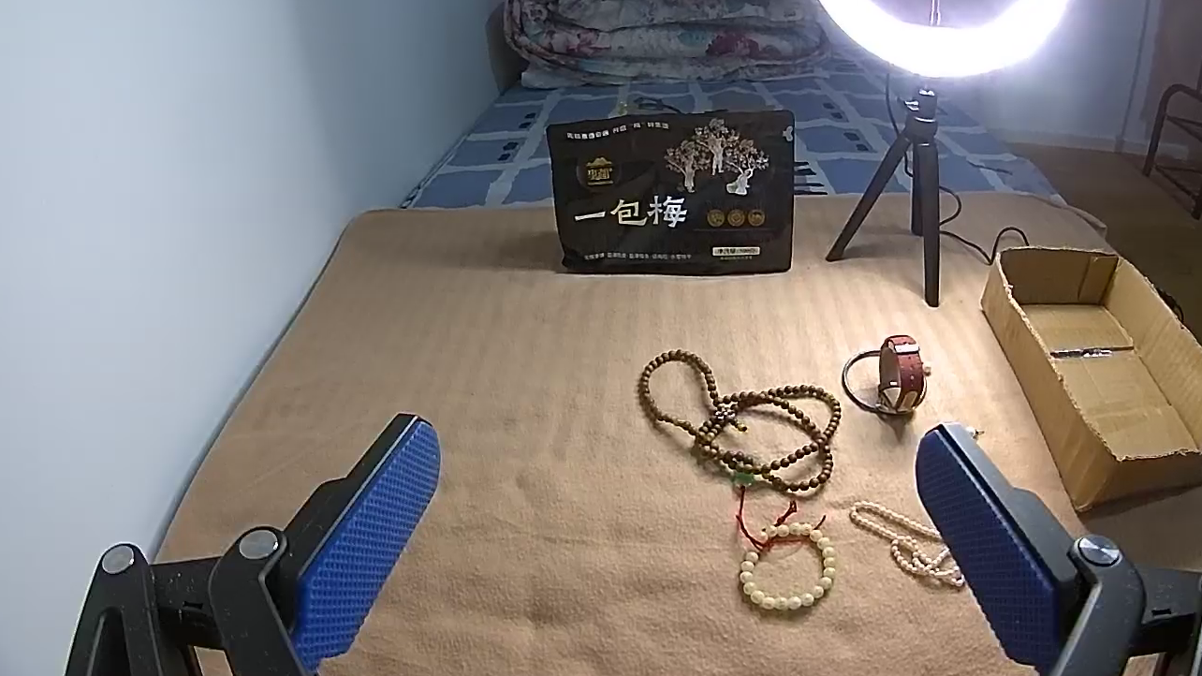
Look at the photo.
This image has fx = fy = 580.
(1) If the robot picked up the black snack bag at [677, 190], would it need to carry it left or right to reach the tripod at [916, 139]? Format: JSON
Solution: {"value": "right"}
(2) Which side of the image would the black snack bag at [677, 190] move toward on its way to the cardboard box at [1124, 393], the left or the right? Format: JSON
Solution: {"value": "right"}
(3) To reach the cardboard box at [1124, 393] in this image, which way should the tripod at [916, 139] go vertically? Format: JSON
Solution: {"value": "down"}
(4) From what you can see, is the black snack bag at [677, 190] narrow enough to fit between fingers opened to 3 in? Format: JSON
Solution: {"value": false}
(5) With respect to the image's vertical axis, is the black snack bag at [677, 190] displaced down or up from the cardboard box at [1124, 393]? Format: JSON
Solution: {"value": "up"}
